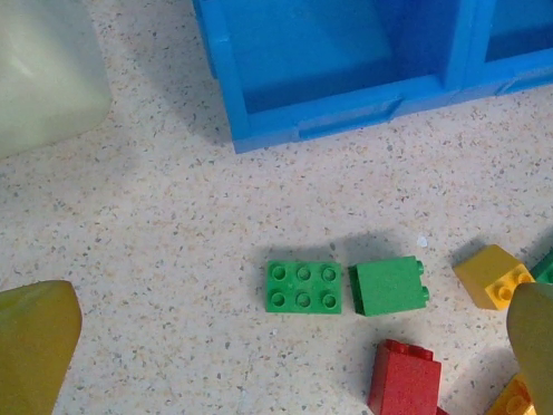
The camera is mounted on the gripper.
Would the yellow brick at <492, 274> have to shift to the right or to the left to be centred horizontally in the shot?
1. right 2. left
2.
As seen in the frame, should the yellow brick at <492, 274> be carried up or down to reach the blue tray at <356, 7>?
1. down 2. up
2.
What horizontal direction, left or right, takes the yellow brick at <492, 274> to the blue tray at <356, 7> in this picture?
1. left 2. right
1.
